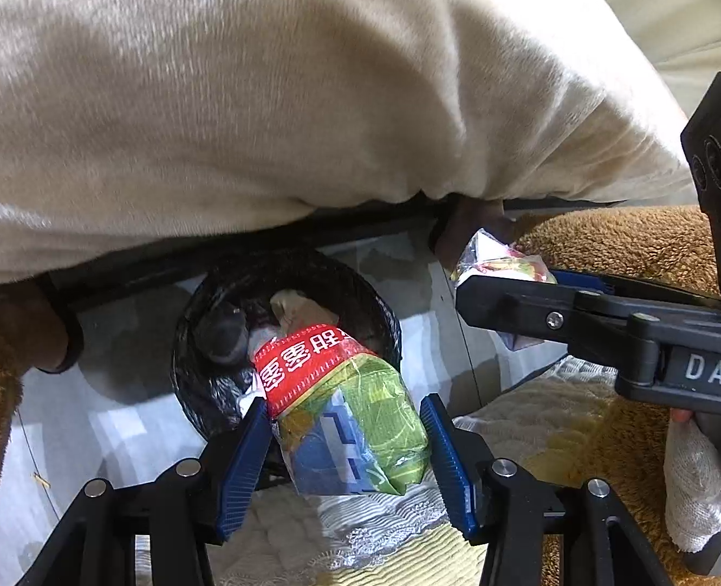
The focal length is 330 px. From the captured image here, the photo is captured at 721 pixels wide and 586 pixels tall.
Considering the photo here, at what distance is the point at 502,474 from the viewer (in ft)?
0.224

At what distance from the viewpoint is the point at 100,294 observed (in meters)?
0.354

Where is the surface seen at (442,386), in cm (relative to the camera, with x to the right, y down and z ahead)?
(14.6, 16.4, 56.5)

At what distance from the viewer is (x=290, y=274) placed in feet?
1.385

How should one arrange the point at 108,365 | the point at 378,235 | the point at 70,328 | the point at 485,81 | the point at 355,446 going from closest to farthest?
the point at 355,446, the point at 485,81, the point at 70,328, the point at 108,365, the point at 378,235

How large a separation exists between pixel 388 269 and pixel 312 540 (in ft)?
1.416

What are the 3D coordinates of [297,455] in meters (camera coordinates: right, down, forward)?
(-0.021, 0.054, 0.101)

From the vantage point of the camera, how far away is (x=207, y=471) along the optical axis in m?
0.067

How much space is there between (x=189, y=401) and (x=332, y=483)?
261 mm

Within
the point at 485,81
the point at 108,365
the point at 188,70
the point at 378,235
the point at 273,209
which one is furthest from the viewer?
the point at 378,235

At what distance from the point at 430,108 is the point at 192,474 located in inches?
5.97

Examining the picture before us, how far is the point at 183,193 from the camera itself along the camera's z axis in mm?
121

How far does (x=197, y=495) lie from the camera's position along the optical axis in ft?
0.200

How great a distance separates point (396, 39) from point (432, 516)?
0.291 m

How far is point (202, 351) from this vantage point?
1.220 feet

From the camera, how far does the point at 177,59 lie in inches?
2.52

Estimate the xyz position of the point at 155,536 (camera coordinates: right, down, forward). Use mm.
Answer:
(-41, 47, 44)

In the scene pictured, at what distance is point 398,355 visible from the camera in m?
0.365

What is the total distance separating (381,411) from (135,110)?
123 millimetres

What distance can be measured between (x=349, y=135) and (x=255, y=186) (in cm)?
4.9

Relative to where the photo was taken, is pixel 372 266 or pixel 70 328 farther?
pixel 372 266

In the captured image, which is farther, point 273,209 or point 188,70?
point 273,209

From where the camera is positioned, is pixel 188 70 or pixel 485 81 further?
pixel 485 81
